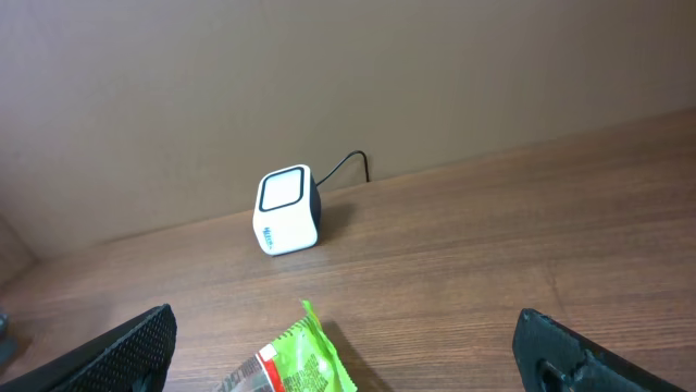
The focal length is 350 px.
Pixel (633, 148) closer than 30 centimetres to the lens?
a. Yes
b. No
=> b
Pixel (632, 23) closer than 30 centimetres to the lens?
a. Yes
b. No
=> b
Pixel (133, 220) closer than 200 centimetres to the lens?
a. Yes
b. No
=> a
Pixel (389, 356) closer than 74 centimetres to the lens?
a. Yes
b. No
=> a
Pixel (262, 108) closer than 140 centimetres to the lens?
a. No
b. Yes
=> b
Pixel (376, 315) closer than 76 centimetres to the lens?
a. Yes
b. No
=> a
